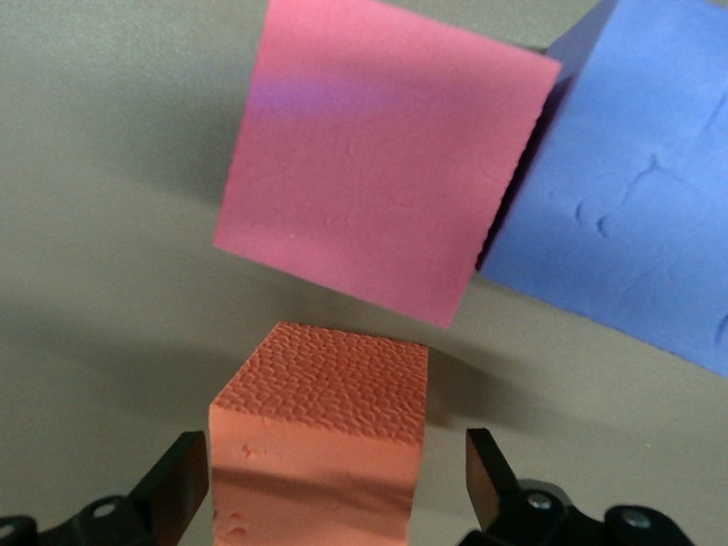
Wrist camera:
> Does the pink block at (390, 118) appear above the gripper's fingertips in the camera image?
yes
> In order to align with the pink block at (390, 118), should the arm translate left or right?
right
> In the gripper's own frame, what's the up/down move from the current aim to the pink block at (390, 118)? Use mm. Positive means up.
+99
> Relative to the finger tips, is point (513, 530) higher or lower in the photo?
lower
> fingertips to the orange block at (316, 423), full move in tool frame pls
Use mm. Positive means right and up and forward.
[-3, +25, -44]
